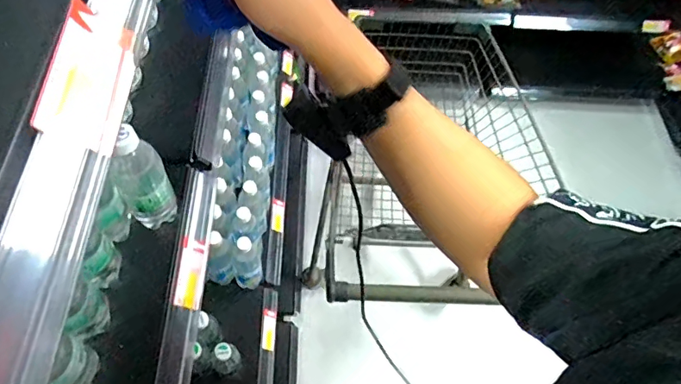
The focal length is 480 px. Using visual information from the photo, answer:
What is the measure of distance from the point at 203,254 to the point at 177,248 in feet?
0.116

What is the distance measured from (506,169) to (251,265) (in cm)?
75.5

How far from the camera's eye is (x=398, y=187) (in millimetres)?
430

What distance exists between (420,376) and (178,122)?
95.7 centimetres

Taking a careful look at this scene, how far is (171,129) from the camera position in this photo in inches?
29.69

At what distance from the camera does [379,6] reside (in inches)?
68.56

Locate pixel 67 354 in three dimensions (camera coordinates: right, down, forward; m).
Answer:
(-0.269, 0.160, 0.455)

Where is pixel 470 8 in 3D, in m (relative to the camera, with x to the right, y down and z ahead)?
(0.431, -0.618, 1.649)

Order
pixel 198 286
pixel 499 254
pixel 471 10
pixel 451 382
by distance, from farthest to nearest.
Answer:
pixel 471 10 → pixel 451 382 → pixel 198 286 → pixel 499 254

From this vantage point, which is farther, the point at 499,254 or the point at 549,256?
the point at 499,254

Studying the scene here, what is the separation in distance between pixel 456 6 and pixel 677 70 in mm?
832

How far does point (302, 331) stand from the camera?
1.431m

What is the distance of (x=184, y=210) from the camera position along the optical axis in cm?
64.9

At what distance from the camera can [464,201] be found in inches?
16.27

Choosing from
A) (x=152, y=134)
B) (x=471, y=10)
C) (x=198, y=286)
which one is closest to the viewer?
(x=198, y=286)

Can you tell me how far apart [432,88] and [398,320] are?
662 mm

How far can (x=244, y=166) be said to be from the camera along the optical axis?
46.87 inches

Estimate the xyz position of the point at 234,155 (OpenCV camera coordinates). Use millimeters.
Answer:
(-267, -91, 1178)

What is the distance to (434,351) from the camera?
1.318m

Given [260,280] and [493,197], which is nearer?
[493,197]

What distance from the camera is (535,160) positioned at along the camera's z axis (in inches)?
42.14

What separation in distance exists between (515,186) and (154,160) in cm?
39.3
